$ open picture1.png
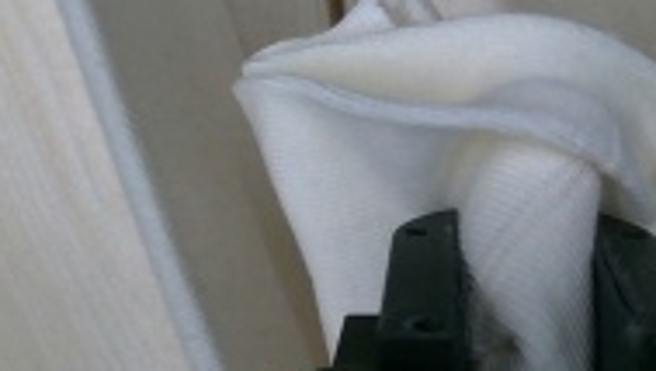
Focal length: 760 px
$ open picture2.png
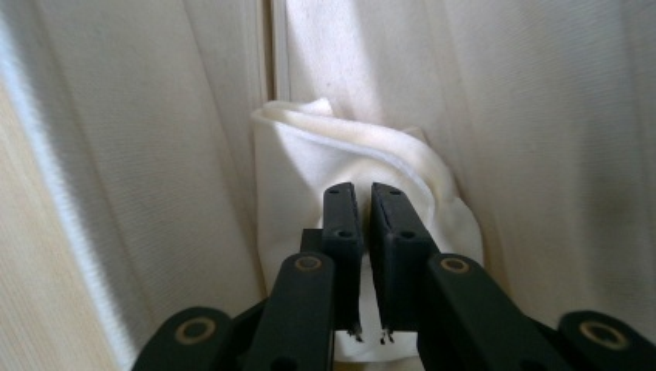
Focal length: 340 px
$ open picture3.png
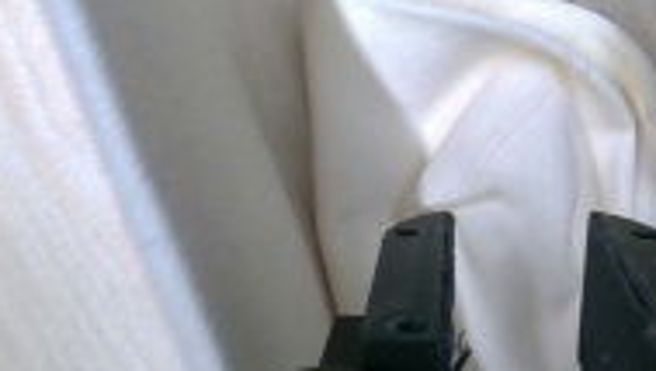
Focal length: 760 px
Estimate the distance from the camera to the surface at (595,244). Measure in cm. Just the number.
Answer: 9
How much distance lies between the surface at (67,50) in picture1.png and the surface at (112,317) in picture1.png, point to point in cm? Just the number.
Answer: 7
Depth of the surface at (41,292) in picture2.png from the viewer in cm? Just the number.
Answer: 16
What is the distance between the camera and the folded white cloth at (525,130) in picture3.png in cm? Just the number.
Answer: 14
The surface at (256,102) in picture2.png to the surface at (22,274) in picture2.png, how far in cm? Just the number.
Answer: 14
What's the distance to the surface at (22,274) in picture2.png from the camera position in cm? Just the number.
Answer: 16
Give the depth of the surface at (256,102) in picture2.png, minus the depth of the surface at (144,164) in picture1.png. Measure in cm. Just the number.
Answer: 4
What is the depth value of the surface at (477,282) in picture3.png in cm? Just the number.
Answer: 13
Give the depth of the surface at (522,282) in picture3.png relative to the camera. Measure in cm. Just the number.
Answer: 13
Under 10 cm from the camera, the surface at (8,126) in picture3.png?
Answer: nope
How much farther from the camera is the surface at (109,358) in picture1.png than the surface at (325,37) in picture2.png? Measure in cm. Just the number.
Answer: 8
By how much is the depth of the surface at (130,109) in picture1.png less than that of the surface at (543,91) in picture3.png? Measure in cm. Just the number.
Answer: 3
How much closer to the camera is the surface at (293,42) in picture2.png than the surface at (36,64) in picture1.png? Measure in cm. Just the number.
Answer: 9
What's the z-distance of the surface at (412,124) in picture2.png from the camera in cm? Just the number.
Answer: 14
